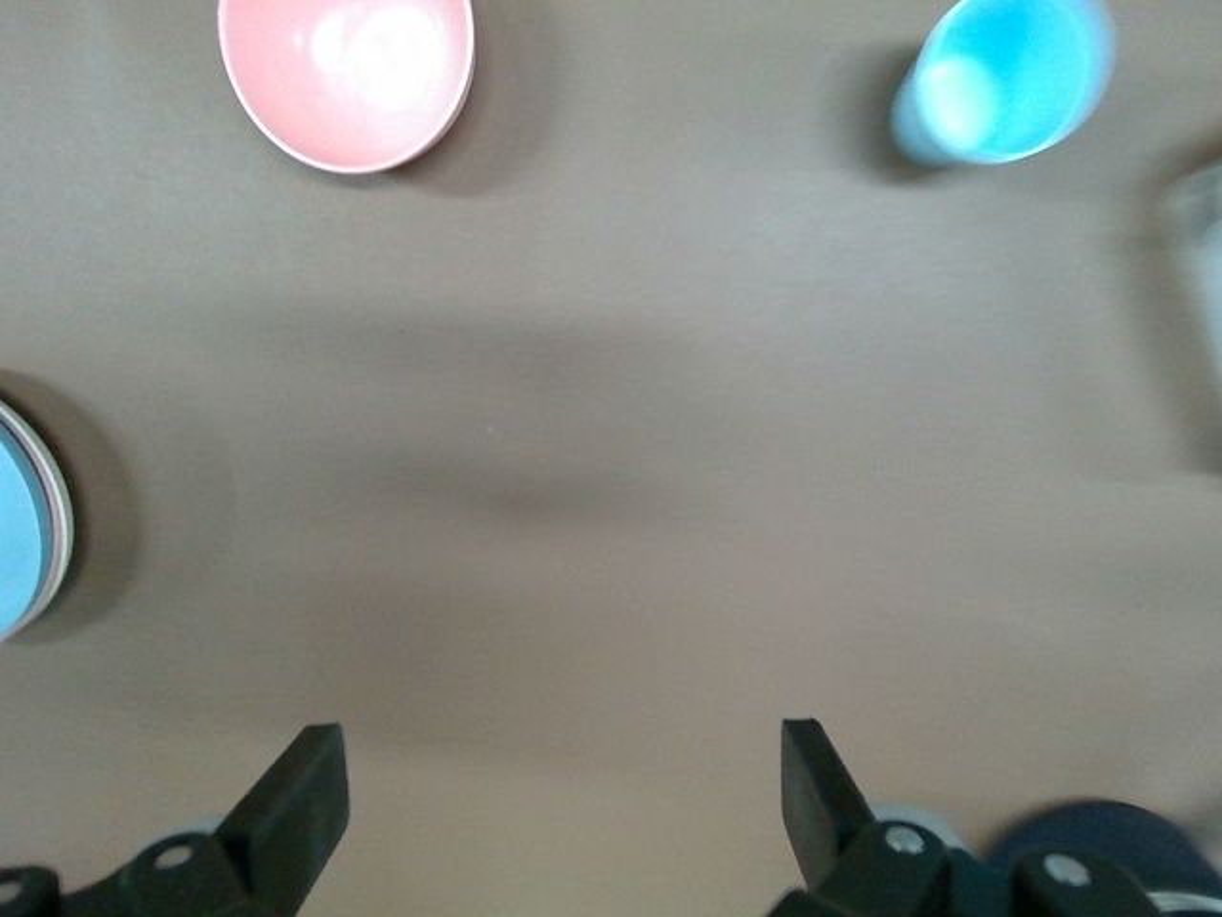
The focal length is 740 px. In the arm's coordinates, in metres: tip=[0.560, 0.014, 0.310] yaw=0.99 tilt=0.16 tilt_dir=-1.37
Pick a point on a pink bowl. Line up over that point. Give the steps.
Pink bowl: pixel (346, 81)
Spot straight below the gripper: (650, 443)
Gap right in the picture: about -0.175 m
Gap up in the picture: about 0.214 m
Picture right, in the arm's axes = (cos(yaw), sin(yaw)) = (cos(0.99), sin(0.99)) = (0.549, 0.836)
Picture up, in the arm's axes = (-sin(yaw), cos(yaw)) = (-0.836, 0.549)
Move = gap right * picture right + gap up * picture up = -0.175 * (0.549, 0.836) + 0.214 * (-0.836, 0.549) = (-0.275, -0.029) m
New position = tip + move = (0.560, 0.014) + (-0.275, -0.029) = (0.285, -0.015) m
Length of the move = sqrt((-0.275)^2 + (-0.029)^2) = 0.277 m
Lined up already (within 0.02 m)? 0.277 >= 0.02, so no
